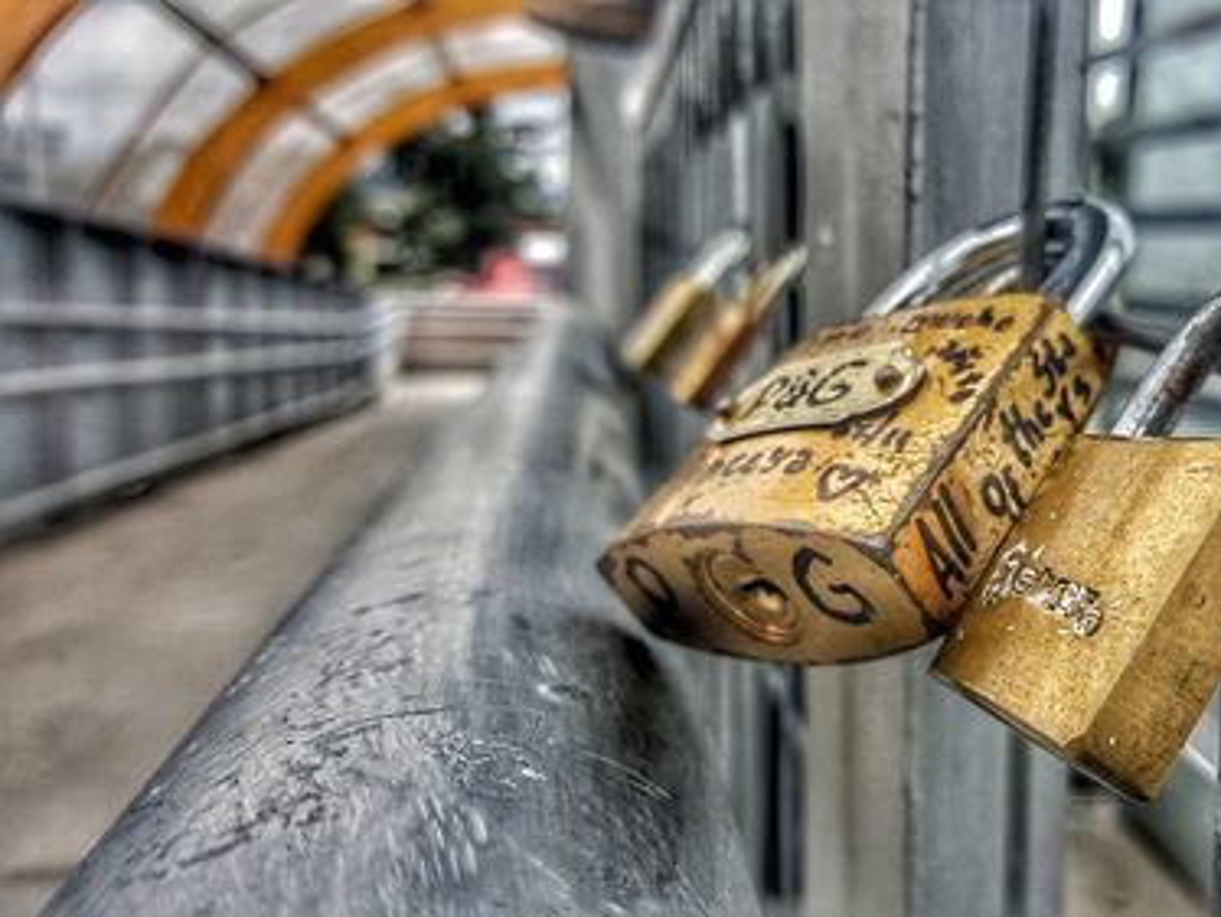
wondering how long the lock body at pixel 863,484 is
(Unit: centimeters) Number only. -> 6.5
Which one's nearer, the padlock at pixel 1154,549 or the metal shackle at pixel 1000,246? -> padlock
Where along the depth axis is the lock body at pixel 863,484, counting from the camera (centimeters)? Number only. -> 22.1
